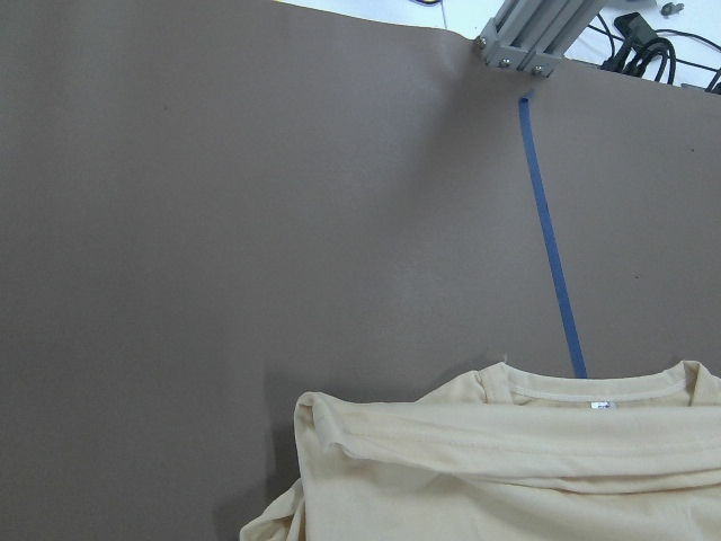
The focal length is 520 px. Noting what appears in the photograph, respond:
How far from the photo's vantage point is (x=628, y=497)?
1.075ft

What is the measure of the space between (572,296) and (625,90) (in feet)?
0.792

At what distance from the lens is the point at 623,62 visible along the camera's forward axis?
590 mm

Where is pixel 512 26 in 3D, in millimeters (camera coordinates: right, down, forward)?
(118, -193, 409)

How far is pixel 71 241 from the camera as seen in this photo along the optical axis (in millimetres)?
290

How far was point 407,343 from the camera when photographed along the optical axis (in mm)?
328

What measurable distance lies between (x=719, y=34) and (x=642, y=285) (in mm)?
627

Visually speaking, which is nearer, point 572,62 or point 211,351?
point 211,351

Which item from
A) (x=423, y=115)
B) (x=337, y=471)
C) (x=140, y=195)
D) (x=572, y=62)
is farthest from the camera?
(x=572, y=62)

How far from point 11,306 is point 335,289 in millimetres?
174

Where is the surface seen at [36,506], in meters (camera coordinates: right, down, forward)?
(-0.149, 0.107, 0.240)

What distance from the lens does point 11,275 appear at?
0.900 ft

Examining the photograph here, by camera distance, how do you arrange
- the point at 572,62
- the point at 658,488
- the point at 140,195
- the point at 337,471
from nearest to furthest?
the point at 337,471 < the point at 140,195 < the point at 658,488 < the point at 572,62

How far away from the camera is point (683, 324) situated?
0.402m

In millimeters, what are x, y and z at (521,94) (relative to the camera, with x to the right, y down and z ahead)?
(136, -153, 447)

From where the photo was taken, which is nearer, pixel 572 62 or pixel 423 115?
pixel 423 115

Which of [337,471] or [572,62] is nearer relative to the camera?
[337,471]

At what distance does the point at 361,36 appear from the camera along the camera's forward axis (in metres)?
0.417

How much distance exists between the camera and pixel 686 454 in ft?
1.158

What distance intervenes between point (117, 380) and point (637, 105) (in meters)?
0.492

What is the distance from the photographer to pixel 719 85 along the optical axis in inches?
24.62

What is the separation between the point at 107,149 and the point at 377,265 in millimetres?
181

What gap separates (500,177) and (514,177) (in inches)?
0.49
